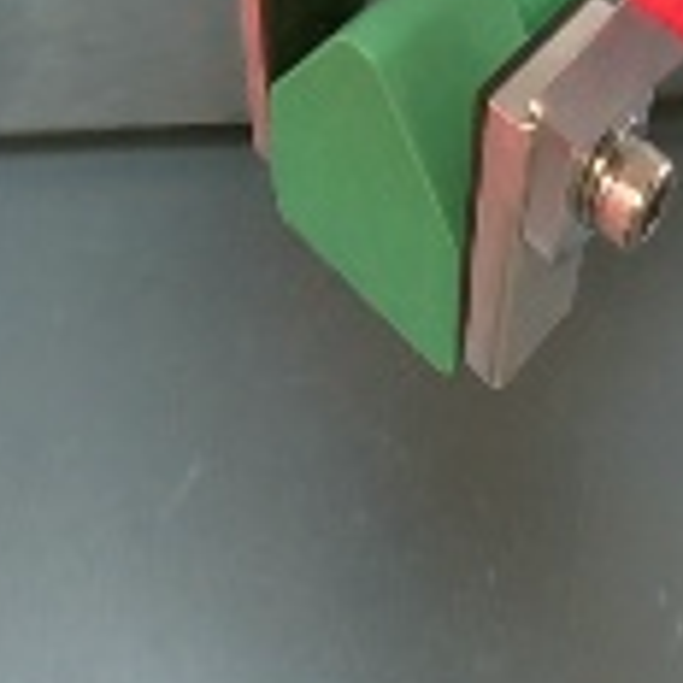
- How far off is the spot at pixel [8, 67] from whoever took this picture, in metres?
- 0.278 metres
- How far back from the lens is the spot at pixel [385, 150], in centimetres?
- 12.8 centimetres
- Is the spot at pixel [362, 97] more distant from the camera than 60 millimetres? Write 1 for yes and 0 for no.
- 1
